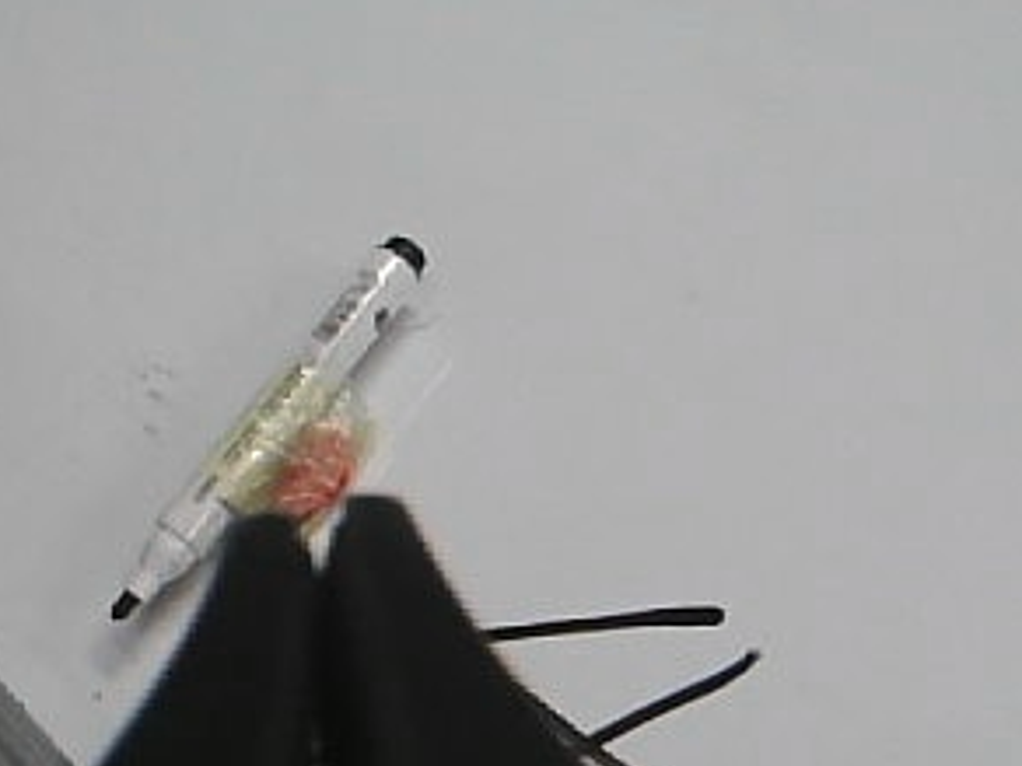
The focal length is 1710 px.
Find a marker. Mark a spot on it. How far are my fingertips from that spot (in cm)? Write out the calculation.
Where the fingertips would meet: pixel (336, 635), depth ~ 11.7 cm
Marker: pixel (229, 487), depth ~ 45.0 cm
Forward = object depth - fingertip depth = 45.0 - 11.7 = 33.3 cm
Right of the fingertips ~ -2.6 cm
Down from the fingertips ~ 5.2 cm
Distance = sqrt(forward**2 + right**2 + down**2) = sqrt(33.3**2 + (-2.6)**2 + 5.2**2) = 33.8 cm
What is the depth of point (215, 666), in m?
0.090
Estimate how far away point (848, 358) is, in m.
0.443
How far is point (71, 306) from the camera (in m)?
0.532
